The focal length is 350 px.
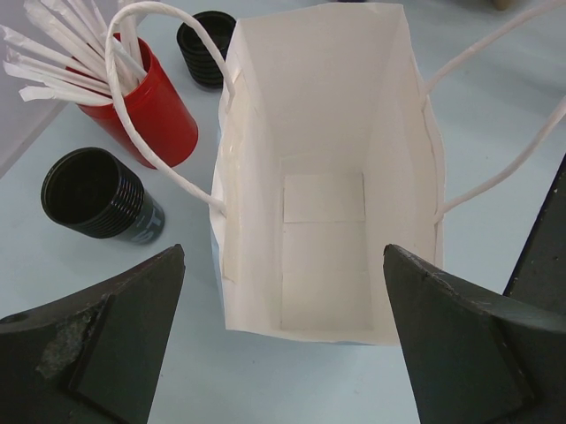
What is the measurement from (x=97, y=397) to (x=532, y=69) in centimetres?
64.5

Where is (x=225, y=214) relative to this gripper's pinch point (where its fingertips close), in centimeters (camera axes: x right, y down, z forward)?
(-3.5, -1.8, 6.2)

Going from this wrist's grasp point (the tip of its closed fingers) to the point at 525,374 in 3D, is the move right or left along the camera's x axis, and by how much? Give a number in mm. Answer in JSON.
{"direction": "right", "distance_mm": 45}

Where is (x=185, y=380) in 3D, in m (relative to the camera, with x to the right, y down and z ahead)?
(-0.122, 0.201, 0.415)

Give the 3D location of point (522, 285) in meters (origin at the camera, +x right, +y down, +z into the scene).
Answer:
(0.285, 0.086, 0.413)

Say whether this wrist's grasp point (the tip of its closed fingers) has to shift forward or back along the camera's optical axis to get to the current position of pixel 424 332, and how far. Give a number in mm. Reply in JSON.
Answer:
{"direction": "back", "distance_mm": 42}

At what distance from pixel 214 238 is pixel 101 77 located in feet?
1.115

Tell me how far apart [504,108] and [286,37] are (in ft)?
1.288

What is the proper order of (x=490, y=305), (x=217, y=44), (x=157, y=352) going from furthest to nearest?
(x=217, y=44)
(x=157, y=352)
(x=490, y=305)

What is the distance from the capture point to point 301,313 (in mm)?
428

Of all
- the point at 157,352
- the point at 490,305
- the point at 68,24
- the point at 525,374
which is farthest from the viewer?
the point at 68,24

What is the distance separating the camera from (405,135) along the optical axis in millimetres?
254

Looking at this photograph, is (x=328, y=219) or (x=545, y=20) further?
(x=545, y=20)

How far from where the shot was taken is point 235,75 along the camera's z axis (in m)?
0.240

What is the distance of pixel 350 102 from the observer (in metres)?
0.328

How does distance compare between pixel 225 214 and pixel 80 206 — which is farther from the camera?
pixel 80 206

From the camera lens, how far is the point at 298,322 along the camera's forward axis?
42.4cm

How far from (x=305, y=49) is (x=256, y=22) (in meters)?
0.045

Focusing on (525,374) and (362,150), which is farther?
(362,150)

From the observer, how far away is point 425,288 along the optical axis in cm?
10.5

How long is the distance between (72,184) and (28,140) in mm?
263

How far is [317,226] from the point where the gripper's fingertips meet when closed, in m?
0.315

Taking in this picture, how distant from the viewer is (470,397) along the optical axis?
0.080 metres

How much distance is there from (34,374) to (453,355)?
0.305ft

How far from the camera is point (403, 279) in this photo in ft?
0.410

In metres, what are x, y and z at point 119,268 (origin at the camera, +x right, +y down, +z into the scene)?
(-0.227, 0.074, 0.468)

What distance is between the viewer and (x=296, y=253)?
45.2cm
